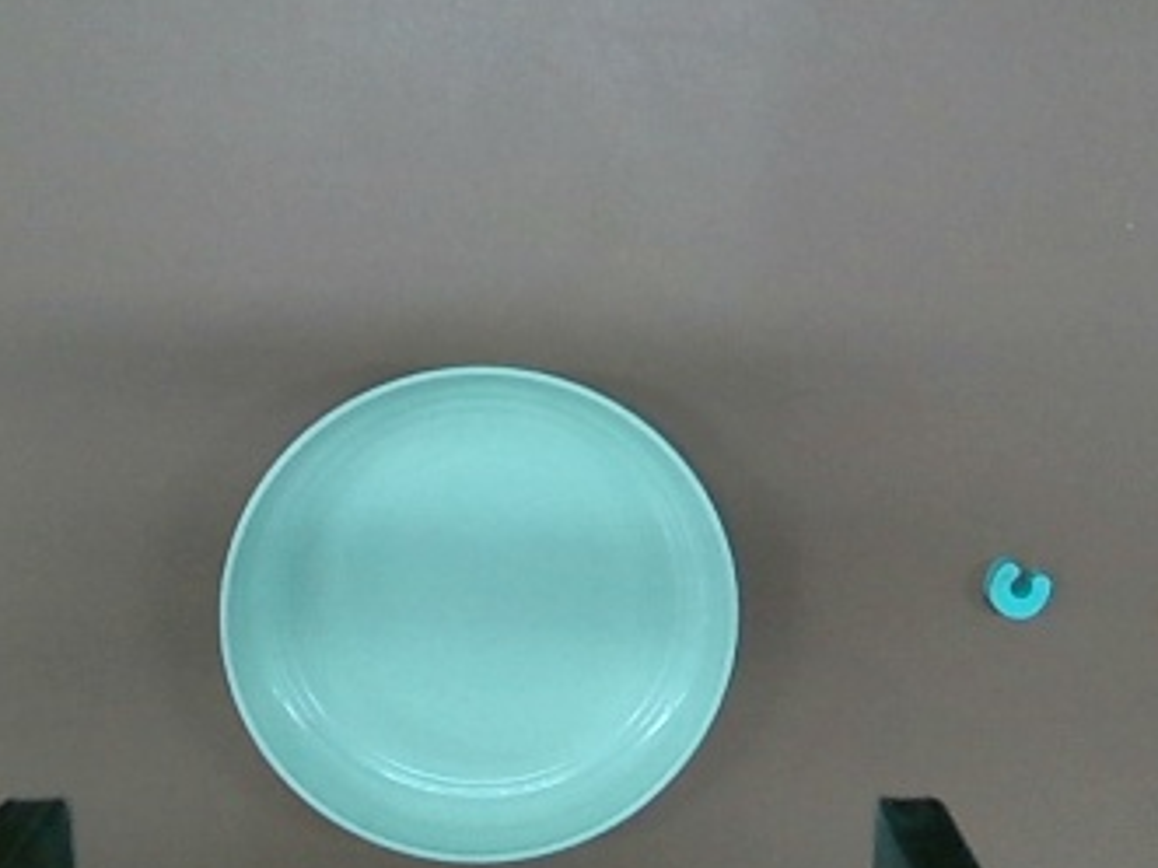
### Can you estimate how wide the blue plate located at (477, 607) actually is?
Approximately 19.7 cm.

